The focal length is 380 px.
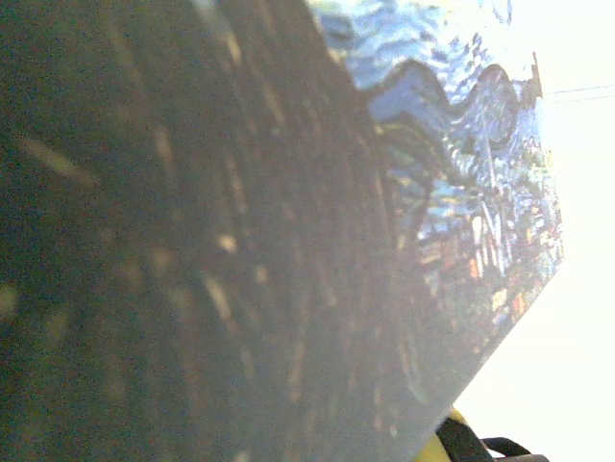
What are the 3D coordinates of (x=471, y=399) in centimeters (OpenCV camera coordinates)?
(30.1, 29.9, 66.9)

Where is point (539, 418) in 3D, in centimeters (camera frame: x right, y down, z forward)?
(40.9, 32.1, 64.6)

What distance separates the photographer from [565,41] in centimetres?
59.4

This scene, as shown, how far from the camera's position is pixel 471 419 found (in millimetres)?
664

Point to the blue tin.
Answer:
(461,192)

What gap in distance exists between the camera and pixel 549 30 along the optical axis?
1.846ft

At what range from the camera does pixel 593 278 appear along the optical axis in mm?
669

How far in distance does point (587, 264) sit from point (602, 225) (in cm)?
7.7

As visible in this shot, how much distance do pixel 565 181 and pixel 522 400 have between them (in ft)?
1.345

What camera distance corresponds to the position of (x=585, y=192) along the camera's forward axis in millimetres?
697

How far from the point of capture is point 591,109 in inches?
28.41

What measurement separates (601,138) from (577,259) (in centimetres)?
23.9

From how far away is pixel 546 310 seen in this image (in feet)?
2.209

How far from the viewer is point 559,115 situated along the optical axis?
0.731 m
